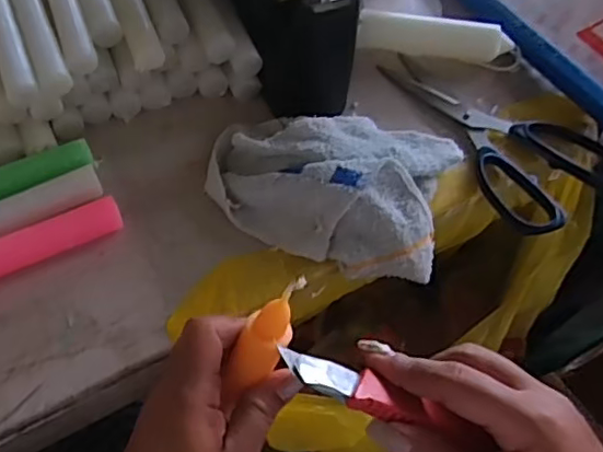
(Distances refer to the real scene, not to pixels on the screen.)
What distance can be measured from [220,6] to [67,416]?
30.9 cm

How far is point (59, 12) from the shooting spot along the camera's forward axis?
0.440 metres

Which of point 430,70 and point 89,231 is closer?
point 89,231

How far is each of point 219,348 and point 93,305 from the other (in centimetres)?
11.7

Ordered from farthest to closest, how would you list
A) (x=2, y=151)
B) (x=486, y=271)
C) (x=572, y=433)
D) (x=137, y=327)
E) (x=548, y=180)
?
1. (x=486, y=271)
2. (x=548, y=180)
3. (x=2, y=151)
4. (x=137, y=327)
5. (x=572, y=433)

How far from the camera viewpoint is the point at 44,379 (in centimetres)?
34.8

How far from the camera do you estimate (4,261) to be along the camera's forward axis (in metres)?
0.370

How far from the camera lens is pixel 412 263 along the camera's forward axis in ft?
1.345

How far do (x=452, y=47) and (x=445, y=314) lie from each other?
23.0cm

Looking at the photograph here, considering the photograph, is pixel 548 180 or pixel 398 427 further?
pixel 548 180

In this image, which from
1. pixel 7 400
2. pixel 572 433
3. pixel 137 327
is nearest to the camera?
pixel 572 433

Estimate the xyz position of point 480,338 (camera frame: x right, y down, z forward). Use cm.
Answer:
(13.3, 8.6, 50.2)

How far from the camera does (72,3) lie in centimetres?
44.5

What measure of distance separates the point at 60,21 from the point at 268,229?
214 mm

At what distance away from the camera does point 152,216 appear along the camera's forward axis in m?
0.418

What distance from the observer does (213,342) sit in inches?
11.75

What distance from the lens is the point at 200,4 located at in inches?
18.12

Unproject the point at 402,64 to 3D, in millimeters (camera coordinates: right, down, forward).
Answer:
(78, -131, 519)

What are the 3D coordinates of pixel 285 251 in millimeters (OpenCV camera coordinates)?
(-13, 16, 409)

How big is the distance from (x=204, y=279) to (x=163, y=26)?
0.189 metres

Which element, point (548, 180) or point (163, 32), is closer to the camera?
point (163, 32)

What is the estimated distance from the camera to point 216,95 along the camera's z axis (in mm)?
475
